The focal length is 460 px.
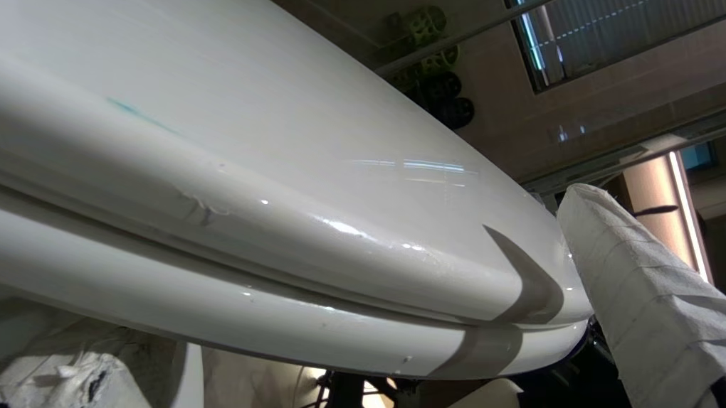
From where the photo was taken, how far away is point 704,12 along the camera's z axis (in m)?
1.400

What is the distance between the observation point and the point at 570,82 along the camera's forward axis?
150.3 centimetres

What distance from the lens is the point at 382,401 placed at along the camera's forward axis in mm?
582

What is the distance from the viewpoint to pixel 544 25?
1.498 m

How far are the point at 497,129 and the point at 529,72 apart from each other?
0.203 meters

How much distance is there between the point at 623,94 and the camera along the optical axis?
1.476 m

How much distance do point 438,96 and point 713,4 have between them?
0.800 m

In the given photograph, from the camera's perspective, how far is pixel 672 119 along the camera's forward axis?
103.7 centimetres

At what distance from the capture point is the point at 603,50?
4.837ft

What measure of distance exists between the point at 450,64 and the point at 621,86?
1.722 feet

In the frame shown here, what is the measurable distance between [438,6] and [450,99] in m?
0.302

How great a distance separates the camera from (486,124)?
1.577m

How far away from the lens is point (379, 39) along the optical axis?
5.262ft

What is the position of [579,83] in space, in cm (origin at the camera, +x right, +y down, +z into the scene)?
(67.6, -37.6, 149.9)

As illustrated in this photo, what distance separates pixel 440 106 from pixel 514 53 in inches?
10.95

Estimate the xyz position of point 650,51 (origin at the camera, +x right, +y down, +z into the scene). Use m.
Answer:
(0.859, -0.454, 1.440)

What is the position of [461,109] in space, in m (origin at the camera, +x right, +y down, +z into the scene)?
(0.325, -0.312, 1.567)

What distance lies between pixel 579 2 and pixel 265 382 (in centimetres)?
141.4
